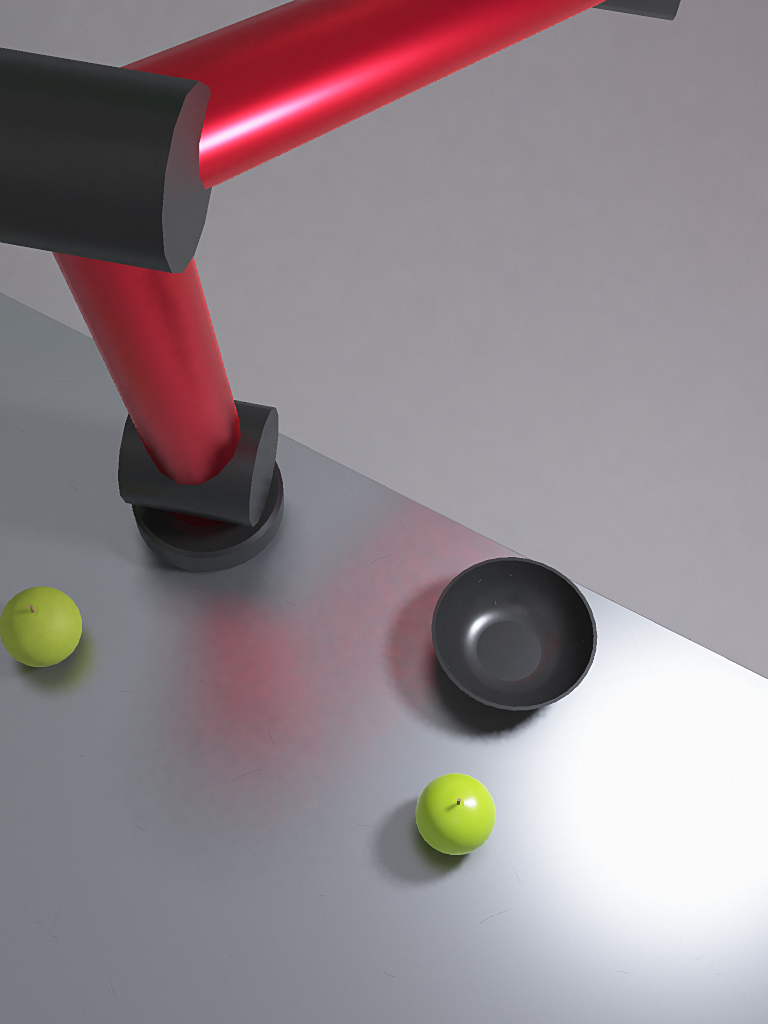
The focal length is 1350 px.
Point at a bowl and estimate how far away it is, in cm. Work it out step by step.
Location: (514, 633)
Edge pixels: (432, 634), (596, 634)
Span in the image = 596 - 432 = 164 px
Actual span ≈ 13.7 cm
Distance = focal length * actual span / span in the image = 1350 * 13.7 / 164 = 112.8 cm
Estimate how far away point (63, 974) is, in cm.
102.9
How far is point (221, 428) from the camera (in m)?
1.03
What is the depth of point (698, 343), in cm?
221.6
